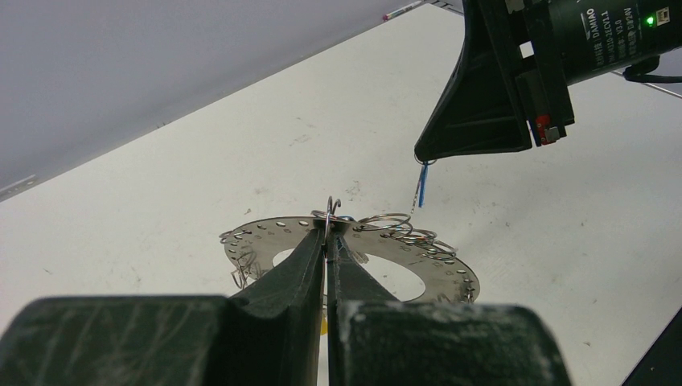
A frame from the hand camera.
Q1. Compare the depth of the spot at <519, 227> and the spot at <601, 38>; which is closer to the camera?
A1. That would be the spot at <601, 38>.

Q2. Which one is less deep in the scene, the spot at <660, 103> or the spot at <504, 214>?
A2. The closer one is the spot at <504, 214>.

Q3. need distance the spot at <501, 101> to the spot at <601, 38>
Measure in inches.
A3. About 2.2 inches.

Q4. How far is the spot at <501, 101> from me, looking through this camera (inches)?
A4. 8.3 inches.

